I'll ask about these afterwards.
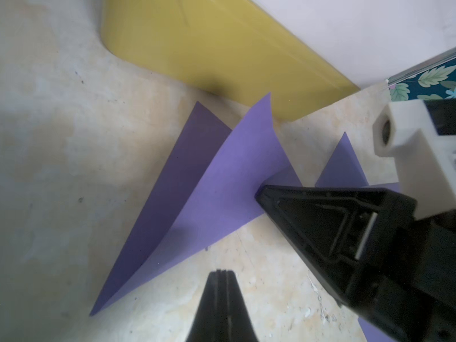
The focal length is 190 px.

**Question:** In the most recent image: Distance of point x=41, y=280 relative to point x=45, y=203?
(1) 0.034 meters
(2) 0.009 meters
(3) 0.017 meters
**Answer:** (1) 0.034 meters

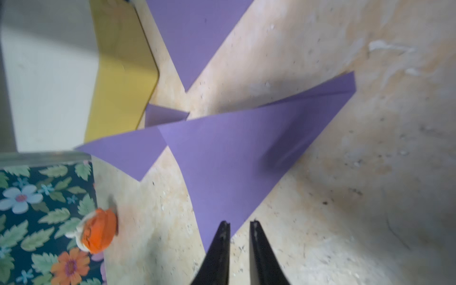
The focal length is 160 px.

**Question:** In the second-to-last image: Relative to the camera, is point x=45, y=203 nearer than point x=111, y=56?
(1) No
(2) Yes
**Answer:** (2) Yes

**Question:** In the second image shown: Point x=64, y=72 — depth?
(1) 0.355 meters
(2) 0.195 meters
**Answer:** (2) 0.195 meters

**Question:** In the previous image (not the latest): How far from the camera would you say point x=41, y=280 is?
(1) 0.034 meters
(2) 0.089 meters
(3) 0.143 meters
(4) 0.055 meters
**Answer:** (2) 0.089 meters

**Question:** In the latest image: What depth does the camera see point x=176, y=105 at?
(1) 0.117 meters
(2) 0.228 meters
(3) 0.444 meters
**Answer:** (2) 0.228 meters

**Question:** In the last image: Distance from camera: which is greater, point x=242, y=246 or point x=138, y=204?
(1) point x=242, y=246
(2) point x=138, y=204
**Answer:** (2) point x=138, y=204

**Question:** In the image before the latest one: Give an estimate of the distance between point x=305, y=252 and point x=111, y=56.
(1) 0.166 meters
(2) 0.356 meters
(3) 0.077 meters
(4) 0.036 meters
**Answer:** (1) 0.166 meters

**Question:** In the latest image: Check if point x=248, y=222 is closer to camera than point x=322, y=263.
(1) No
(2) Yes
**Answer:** (1) No

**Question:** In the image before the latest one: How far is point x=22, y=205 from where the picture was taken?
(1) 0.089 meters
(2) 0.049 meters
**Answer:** (1) 0.089 meters

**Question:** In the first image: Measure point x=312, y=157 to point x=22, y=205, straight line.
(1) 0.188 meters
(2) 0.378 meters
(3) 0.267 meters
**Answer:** (3) 0.267 meters

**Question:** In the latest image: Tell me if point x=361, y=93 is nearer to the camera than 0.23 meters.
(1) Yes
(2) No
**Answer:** (1) Yes

